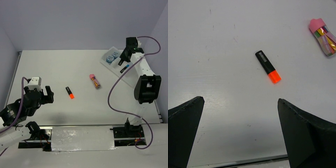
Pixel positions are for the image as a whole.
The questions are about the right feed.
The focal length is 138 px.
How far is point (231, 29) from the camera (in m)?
0.412
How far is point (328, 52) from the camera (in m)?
0.423
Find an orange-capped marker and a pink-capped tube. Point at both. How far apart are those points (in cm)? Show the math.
Orange-capped marker: pixel (268, 66), depth ~ 39.0 cm
Pink-capped tube: pixel (326, 36), depth ~ 41.5 cm
Offset in the image plane ~ 20.6 cm
Depth offset = 41.5 - 39.0 = 2.5 cm
Straight-line distance = sqrt(offset in the image plane**2 + depth offset**2) = sqrt(20.6**2 + 2.5**2) = 20.8 cm
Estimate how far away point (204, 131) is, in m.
0.342
